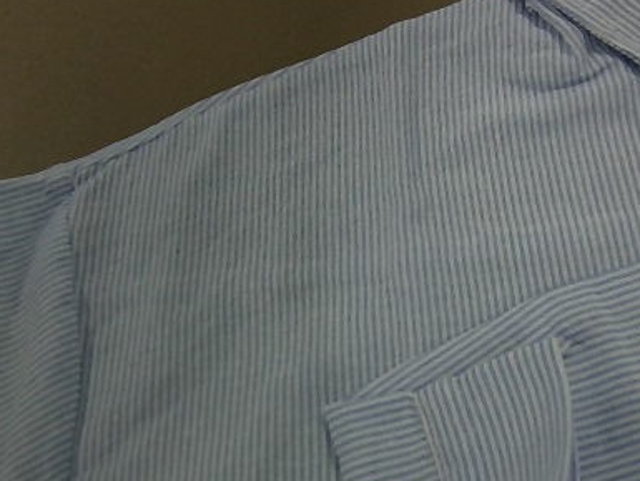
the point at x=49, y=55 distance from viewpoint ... 32.6 cm
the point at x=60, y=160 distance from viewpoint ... 30.0 cm
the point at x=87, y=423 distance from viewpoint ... 24.8 cm
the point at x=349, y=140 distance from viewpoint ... 27.0 cm
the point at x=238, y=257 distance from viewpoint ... 26.1 cm
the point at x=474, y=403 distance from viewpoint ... 21.7 cm
